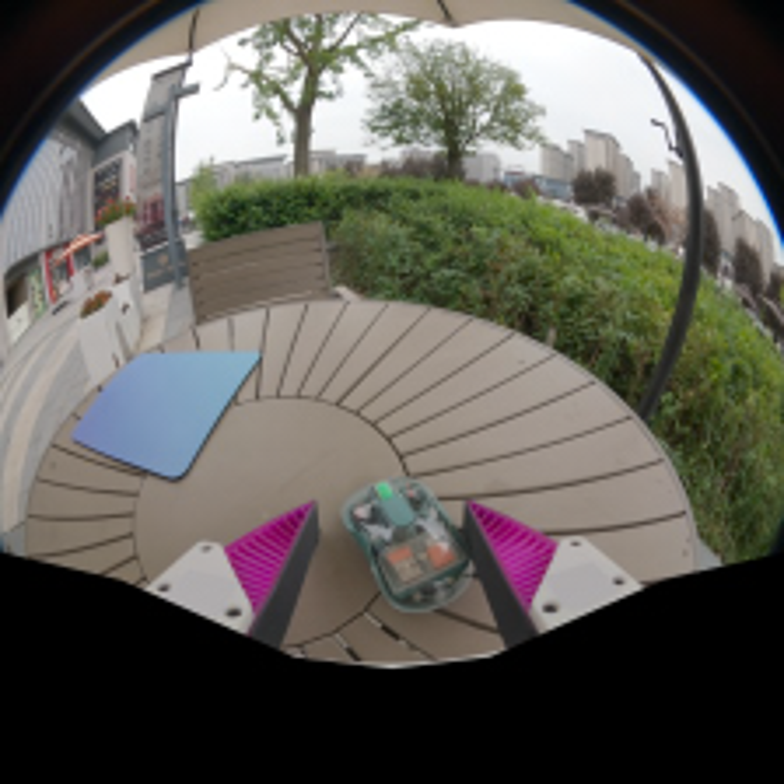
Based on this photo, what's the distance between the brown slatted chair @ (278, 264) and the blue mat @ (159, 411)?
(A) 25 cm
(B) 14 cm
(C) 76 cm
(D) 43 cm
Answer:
(C)
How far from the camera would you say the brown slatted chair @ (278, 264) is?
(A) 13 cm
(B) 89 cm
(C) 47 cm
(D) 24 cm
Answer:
(B)
